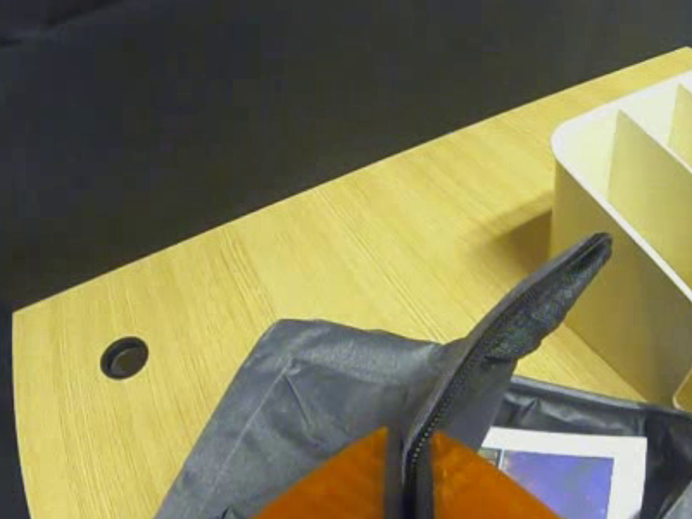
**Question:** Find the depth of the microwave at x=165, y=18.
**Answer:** The camera can't see the microwave from here.

**Question:** How much distance separates the camera from the blue cover?
**Answer:** 13.9 inches

**Question:** depth of the spot at pixel x=252, y=302 relative to the spot at pixel x=358, y=418, how much more
**Answer:** 6.2 inches

**Question:** Give the pixel coordinates of the grey fabric schoolbag.
**Answer:** x=330, y=402

**Question:** What's the depth of the pale wooden table at x=330, y=247 in this frame?
**Answer:** 24.6 inches

